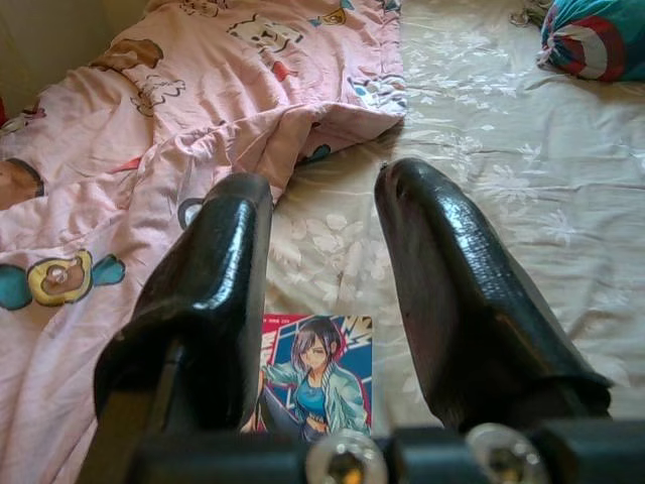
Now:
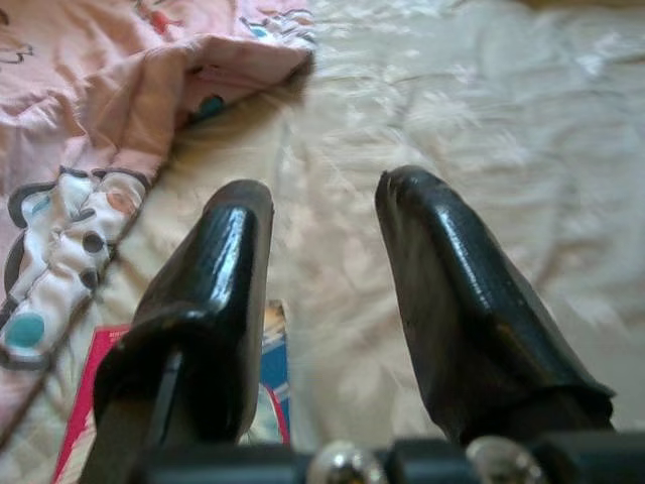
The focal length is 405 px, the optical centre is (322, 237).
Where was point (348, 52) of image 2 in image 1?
[433, 119]
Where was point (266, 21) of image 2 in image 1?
[367, 82]
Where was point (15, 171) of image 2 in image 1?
[185, 188]
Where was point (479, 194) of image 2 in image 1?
[528, 260]
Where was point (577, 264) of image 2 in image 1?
[601, 332]
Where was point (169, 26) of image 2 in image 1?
[288, 77]
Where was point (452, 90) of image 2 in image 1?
[518, 167]
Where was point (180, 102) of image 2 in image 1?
[301, 149]
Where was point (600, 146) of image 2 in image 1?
[639, 237]
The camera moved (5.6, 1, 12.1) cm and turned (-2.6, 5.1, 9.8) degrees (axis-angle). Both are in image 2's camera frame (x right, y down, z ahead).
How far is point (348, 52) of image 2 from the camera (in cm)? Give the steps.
Same point in image 1: (433, 119)
Lens distortion: small
With the camera's turn undone = (433, 119) rotated by (2.6, -5.1, -9.8) degrees = (374, 87)
Disparity in y = 87 - 52 = 35 px
Pixels from centre = 87 - 237 = -150 px
Depth = (focal length * move down - pixels from centre * move ahead) / disparity = (405 * 1 - (-150) * 12.1) / 35 = (405 - (-1815)) / 35 = 2220 / 35 = 63.4 cm
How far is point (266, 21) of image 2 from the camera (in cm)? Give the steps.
Same point in image 1: (367, 82)
Lens distortion: small
With the camera's turn undone = (367, 82) rotated by (2.6, -5.1, -9.8) degrees = (302, 59)
Disparity in y = 59 - 21 = 38 px
Pixels from centre = 59 - 237 = -178 px
Depth = (focal length * move down - pixels from centre * move ahead) / disparity = (405 * 1 - (-178) * 12.1) / 38 = (405 - (-2153.8)) / 38 = 2558.8 / 38 = 67.3 cm
